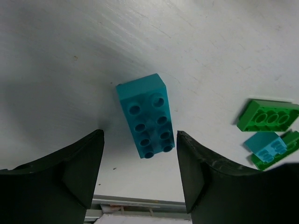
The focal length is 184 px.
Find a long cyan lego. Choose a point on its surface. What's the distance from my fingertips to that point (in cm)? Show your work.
Where the fingertips would meet: at (139, 134), depth ≈ 14.9 cm
Long cyan lego: at (147, 117), depth ≈ 12.5 cm
Ahead = object depth − fingertip depth = 12.5 − 14.9 = -2.4 cm
Right of the fingertips ≈ 0.6 cm
Down from the fingertips ≈ -1.4 cm
Distance = √(ahead² + right² + down²) = √((-2.4)² + 0.6² + (-1.4)²) = 2.8 cm
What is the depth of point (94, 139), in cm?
12.5
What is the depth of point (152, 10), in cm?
10.6
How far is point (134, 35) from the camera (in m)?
0.112
